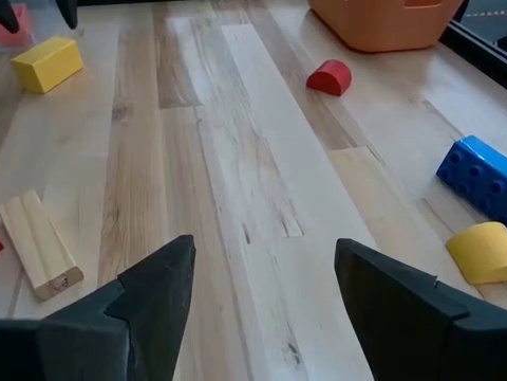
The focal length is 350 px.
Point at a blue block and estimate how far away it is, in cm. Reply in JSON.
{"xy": [506, 191], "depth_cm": 22.2}
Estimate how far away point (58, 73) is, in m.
0.34
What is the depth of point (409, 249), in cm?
21.9
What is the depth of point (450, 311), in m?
0.06
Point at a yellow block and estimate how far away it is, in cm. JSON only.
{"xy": [51, 61], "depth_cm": 33.3}
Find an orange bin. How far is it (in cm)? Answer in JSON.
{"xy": [379, 25], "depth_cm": 37.5}
